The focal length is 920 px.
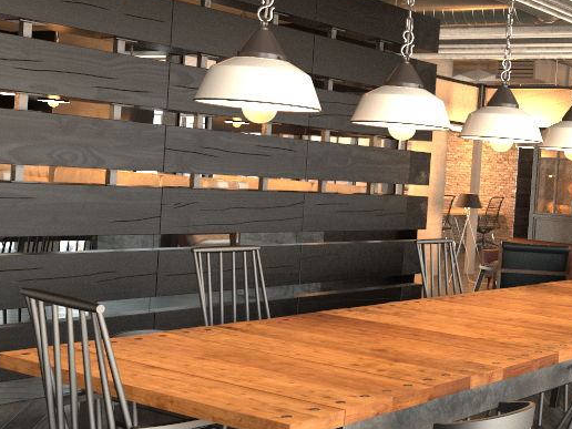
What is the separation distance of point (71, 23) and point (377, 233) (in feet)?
9.94

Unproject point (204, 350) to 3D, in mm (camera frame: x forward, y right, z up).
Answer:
(3112, -237, -429)

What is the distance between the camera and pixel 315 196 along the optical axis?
7108 millimetres

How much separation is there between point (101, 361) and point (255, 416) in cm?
41

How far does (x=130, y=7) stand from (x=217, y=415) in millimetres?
3961

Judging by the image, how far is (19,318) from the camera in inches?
223

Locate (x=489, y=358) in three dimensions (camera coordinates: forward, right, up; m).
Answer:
(3.04, 0.66, -0.48)

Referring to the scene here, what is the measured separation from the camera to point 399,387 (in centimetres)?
262

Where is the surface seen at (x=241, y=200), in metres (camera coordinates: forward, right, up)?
(6.61, -0.28, 0.10)

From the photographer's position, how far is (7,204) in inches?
217

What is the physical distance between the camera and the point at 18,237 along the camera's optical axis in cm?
563

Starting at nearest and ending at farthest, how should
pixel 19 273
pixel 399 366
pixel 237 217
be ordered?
1. pixel 399 366
2. pixel 19 273
3. pixel 237 217

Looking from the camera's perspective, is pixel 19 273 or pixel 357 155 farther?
pixel 357 155

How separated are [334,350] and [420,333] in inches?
20.0

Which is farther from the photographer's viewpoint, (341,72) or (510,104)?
(341,72)

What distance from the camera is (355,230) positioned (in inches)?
293

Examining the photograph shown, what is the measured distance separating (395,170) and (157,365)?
507 cm

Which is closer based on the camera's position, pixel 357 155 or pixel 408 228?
pixel 357 155

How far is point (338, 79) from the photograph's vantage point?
23.7 ft

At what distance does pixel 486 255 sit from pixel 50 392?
31.0ft

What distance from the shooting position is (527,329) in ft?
11.9

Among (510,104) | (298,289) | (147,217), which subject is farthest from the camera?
(298,289)

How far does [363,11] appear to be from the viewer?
24.0 feet
